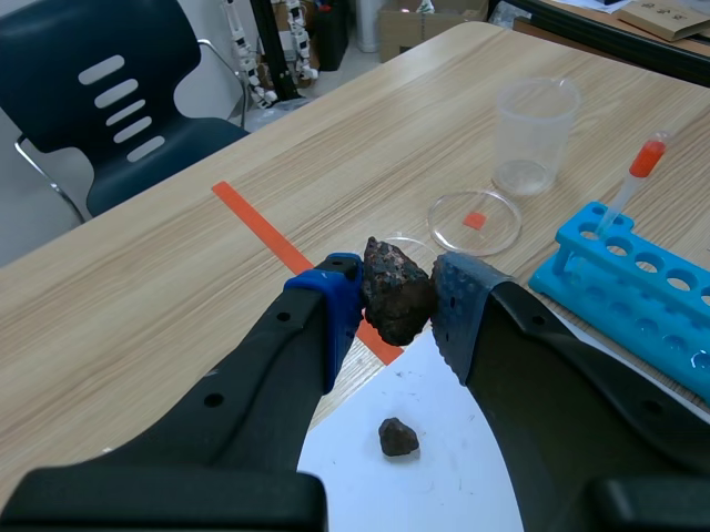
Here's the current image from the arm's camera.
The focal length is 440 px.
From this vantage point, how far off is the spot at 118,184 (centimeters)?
108.0 cm
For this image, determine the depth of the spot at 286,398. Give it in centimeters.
9.4 cm
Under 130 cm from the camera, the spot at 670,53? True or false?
true
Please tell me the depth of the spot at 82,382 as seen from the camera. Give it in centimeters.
37.9 cm
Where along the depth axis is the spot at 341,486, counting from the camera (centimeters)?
30.1 cm
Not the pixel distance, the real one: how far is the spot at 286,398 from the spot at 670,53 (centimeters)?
100.1 cm
